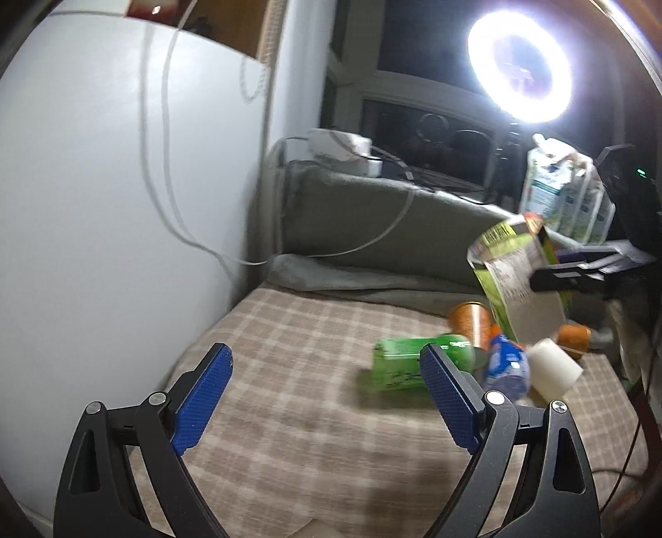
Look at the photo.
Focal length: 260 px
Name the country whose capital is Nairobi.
Kenya
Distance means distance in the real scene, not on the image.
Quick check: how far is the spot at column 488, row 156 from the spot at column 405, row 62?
Approximately 23 inches.
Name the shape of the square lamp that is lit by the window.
It's a ring, not square.
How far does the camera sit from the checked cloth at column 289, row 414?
9 inches, roughly.
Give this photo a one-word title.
Gripper
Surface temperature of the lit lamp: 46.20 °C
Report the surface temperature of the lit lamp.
46.20 °C
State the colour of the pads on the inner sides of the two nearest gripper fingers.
The pads are blue.
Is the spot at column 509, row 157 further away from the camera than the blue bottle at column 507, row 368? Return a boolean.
true
